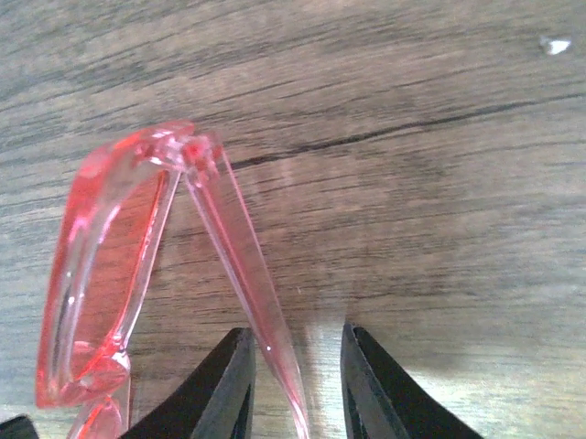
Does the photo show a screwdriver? No
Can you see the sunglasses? Yes
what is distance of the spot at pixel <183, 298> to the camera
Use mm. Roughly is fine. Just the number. 106
